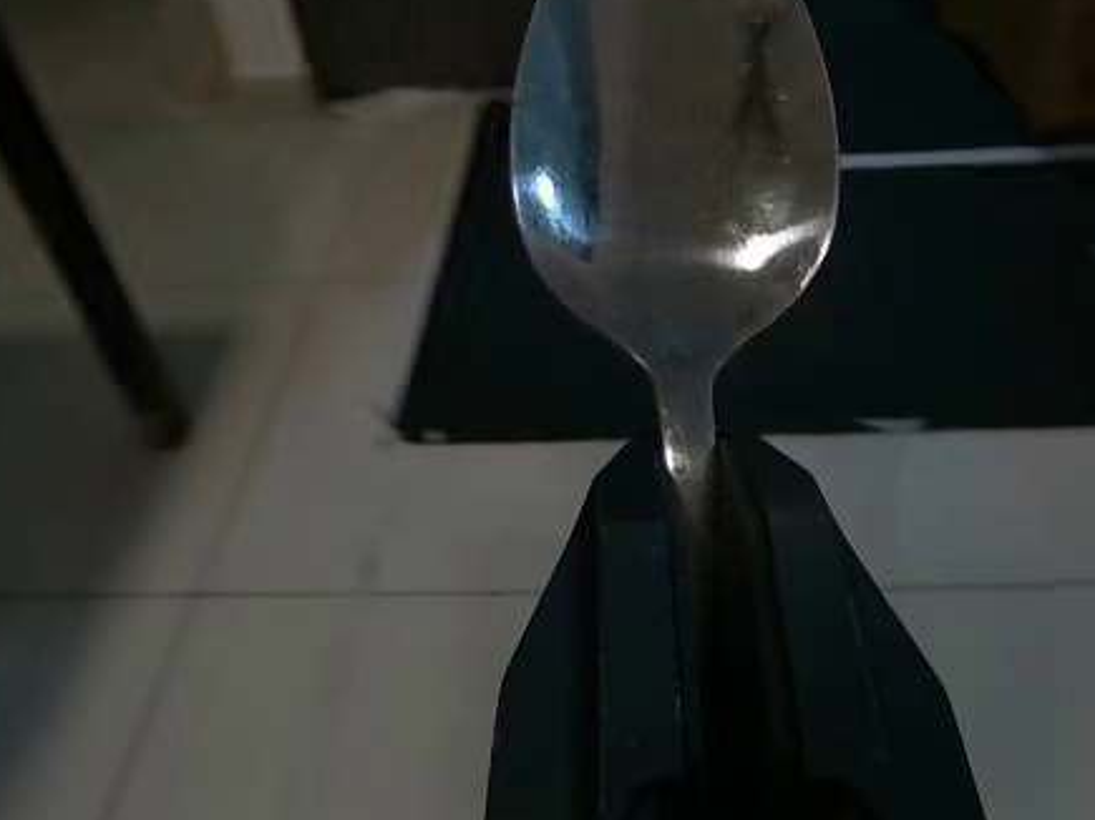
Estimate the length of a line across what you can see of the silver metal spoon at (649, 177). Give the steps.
Actual span ≈ 3.9 cm
Endpoints: (512, 177), (839, 177)
Span in the image = 839 − 512 = 327 px
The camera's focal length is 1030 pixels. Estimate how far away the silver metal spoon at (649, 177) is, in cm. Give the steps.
Distance = focal length × actual span / span in the image = 1030 × 3.9 / 327 = 12.3 cm
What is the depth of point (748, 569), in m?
0.077
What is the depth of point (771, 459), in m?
0.091
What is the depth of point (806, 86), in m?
0.120
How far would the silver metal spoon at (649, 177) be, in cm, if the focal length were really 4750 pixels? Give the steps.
Distance = focal length × actual span / span in the image = 4750 × 3.9 / 327 = 56.7 cm
